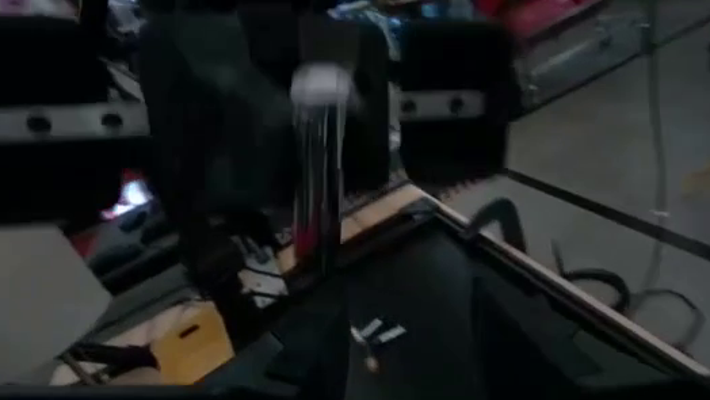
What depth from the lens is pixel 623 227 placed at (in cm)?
182.5

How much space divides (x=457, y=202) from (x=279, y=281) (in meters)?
1.93

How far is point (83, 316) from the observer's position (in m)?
0.50

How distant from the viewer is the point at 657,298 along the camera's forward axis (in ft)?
4.75

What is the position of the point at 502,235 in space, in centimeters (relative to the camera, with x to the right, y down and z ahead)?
(22.9, 5.5, 67.4)

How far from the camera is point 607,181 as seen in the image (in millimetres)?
2162

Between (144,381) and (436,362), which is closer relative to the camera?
(436,362)

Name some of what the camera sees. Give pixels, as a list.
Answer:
- silver battery (317,162)

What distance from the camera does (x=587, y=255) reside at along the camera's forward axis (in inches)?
69.22

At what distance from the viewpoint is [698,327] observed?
130.9 centimetres

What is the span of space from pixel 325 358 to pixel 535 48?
3776mm

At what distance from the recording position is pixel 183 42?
0.12m

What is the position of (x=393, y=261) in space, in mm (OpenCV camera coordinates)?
(63, 100, 713)

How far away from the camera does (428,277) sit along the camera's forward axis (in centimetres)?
64.2

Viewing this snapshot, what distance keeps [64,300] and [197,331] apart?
209 mm

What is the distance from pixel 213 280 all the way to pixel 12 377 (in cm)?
24.9

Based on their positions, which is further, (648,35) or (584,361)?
(648,35)

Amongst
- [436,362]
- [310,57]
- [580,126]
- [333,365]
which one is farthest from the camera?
[580,126]
